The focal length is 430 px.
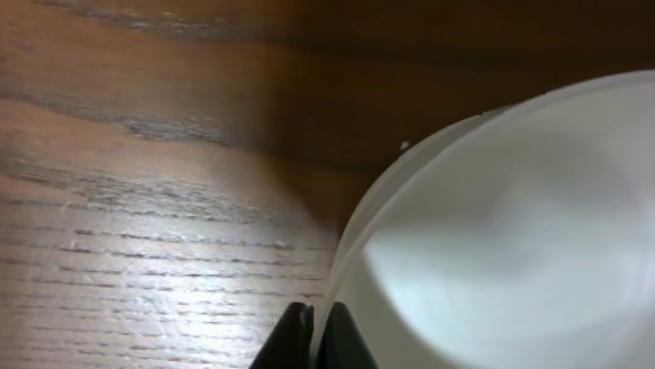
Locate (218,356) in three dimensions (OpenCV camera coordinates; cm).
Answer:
(-3.4, 5.3, 13.1)

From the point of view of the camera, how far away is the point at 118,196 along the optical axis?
0.372 feet

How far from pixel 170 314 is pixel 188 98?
0.07 metres

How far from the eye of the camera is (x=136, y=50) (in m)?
0.10

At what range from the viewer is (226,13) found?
10.2 cm

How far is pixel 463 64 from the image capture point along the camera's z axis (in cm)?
11.0

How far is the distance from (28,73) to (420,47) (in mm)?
99

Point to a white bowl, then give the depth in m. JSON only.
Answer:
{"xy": [526, 247], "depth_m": 0.121}

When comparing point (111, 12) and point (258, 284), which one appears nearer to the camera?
point (111, 12)

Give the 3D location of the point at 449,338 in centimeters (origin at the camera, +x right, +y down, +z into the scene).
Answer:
(3.7, 4.7, 13.0)

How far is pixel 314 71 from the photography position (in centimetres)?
10.8

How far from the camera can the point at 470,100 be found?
4.44 inches

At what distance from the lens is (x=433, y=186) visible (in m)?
0.11

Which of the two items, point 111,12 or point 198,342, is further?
point 198,342

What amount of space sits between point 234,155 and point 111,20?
4.4cm

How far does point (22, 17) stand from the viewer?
9.8 cm

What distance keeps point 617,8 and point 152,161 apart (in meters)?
0.13
